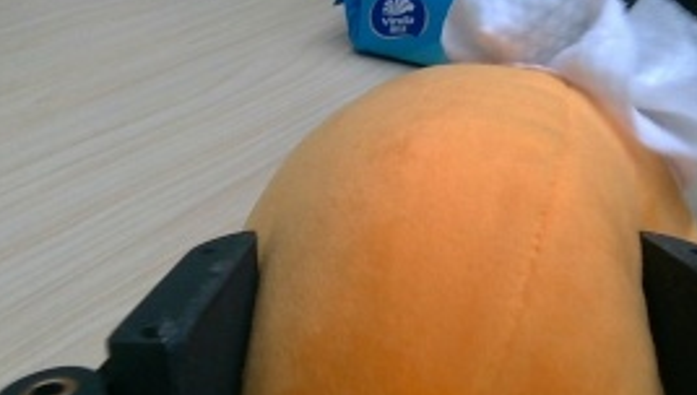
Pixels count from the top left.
### does the point at (378, 323) sit further than 2 inches away from the lens
(1) No
(2) Yes
(2) Yes

### distance from camera to the round orange plush toy at (469, 310)?
(1) 2.9 inches
(2) 1.4 inches
(3) 1.0 inches
(4) 2.0 inches
(1) 2.9 inches

### How far is the point at (360, 131) from where the picture was taken?
(1) 1.5 inches
(2) 2.3 inches
(3) 3.8 inches
(4) 6.0 inches
(3) 3.8 inches

### Find the distance between the point at (635, 6) and the camera.
(1) 5.2 inches
(2) 2.4 inches
(3) 0.5 inches
(4) 1.1 inches
(1) 5.2 inches

